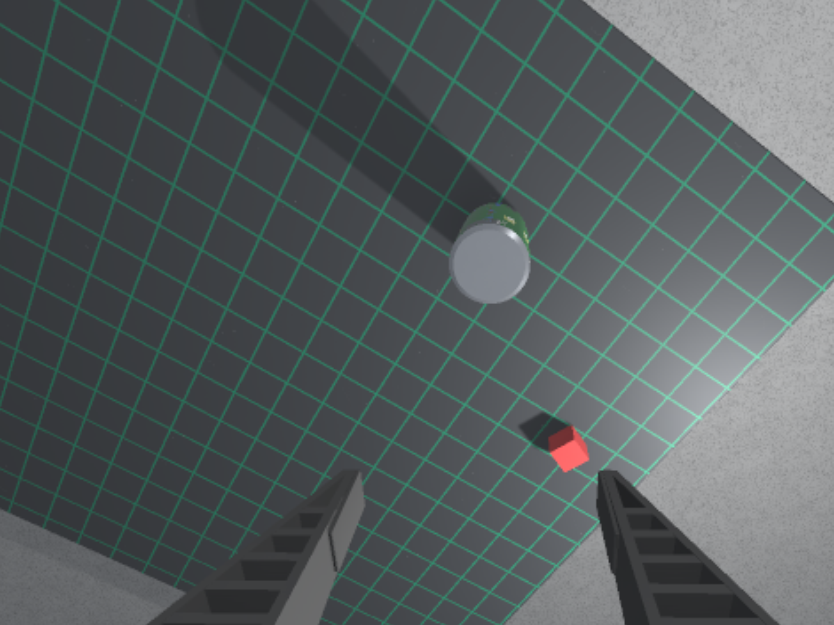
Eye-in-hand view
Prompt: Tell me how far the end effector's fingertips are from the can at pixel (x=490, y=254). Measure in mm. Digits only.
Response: 296

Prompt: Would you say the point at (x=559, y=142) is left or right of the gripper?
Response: right

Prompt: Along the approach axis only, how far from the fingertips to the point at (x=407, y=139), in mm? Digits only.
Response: 417

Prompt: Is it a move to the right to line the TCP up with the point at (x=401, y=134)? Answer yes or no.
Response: no

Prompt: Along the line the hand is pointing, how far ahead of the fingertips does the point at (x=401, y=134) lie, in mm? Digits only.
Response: 417

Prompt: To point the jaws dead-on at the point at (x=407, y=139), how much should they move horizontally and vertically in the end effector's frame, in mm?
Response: left by 91 / up by 92

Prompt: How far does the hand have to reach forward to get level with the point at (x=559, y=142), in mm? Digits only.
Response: 415

